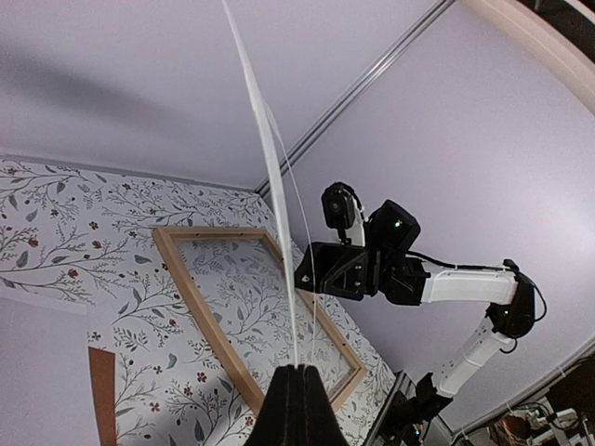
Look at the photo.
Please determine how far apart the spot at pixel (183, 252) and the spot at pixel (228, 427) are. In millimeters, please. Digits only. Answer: 324
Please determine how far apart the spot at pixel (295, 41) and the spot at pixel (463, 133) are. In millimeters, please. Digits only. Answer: 511
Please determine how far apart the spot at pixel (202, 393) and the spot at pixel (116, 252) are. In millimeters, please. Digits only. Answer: 252
